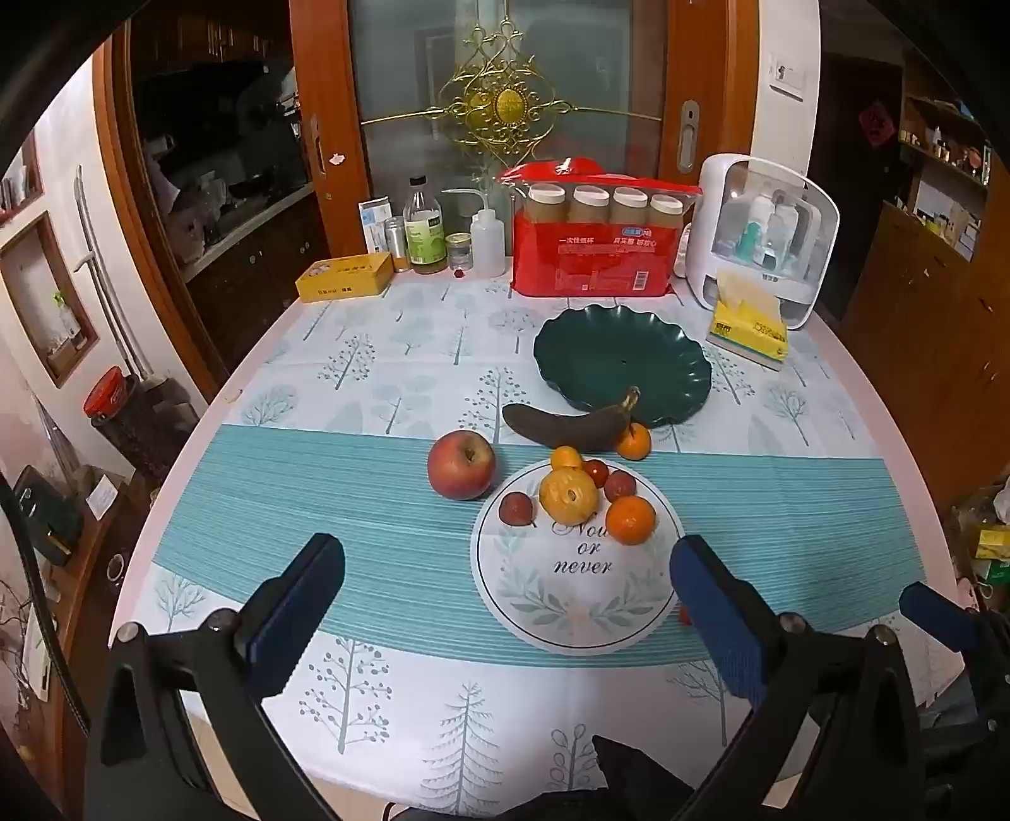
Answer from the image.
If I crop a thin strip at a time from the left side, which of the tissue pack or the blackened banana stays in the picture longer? the tissue pack
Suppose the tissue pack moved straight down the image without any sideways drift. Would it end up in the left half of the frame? no
